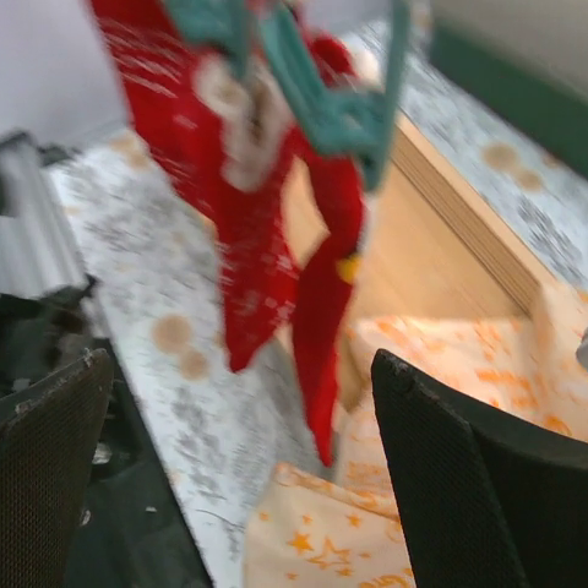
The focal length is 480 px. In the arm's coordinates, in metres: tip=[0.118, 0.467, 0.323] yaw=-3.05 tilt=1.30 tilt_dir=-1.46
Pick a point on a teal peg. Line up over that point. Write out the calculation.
Teal peg: pixel (336, 110)
Going straight down, the gripper lands at: (274, 463)
Error right in the image ≈ 0.028 m
Error up in the image ≈ 0.041 m
Image right, in the arm's axes = (cos(yaw), sin(yaw)) = (cos(-3.05), sin(-3.05)) = (-0.996, -0.091)
Image up, in the arm's axes = (-sin(yaw), cos(yaw)) = (0.091, -0.996)
Move = error right × image right + error up × image up = 0.028 × (-0.996, -0.091) + 0.041 × (0.091, -0.996) = (-0.024, -0.043) m
Goal = tip + move = (0.118, 0.467) + (-0.024, -0.043) = (0.094, 0.424) m
Length of the move = √((-0.024)² + (-0.043)²) = 0.049 m
Already lined up (within 0.02 m)? 0.049 ≥ 0.02, so no
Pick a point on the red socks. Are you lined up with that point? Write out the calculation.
Red socks: pixel (262, 245)
Going straight down, the gripper lands at: (274, 463)
Error right in the image ≈ 0.005 m, after correcting for the viewing angle (in raw pixels, the point is left of the landing spot)
Error up in the image ≈ 0.069 m
Image right, in the arm's axes = (cos(yaw), sin(yaw)) = (cos(-3.05), sin(-3.05)) = (-0.996, -0.091)
Image up, in the arm's axes = (-sin(yaw), cos(yaw)) = (0.091, -0.996)
Move = error right × image right + error up × image up = 0.005 × (-0.996, -0.091) + 0.069 × (0.091, -0.996) = (0.001, -0.069) m
Goal = tip + move = (0.118, 0.467) + (0.001, -0.069) = (0.119, 0.398) m
Length of the move = √(0.001² + (-0.069)²) = 0.069 m
Lined up (within 0.02 m)? 0.069 ≥ 0.02, so no
